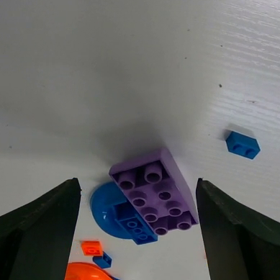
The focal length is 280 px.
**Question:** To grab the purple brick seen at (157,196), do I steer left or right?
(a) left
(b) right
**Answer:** b

